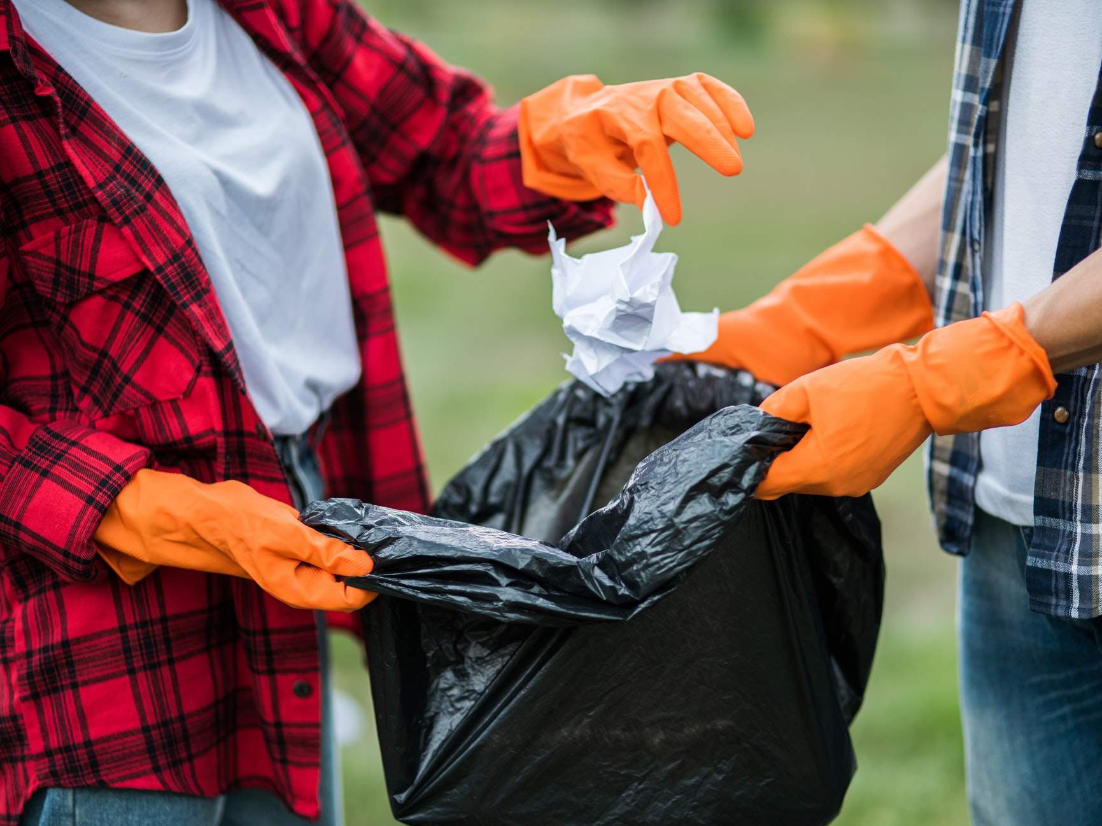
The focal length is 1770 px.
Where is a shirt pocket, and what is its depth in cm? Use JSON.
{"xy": [109, 318], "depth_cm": 123.0}
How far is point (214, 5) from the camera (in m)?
1.315
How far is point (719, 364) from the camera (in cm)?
140.0
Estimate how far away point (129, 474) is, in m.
1.202
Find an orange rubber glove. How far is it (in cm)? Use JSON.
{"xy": [906, 403], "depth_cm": 114.3}
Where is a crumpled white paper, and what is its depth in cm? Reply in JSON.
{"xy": [624, 309], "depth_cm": 125.0}
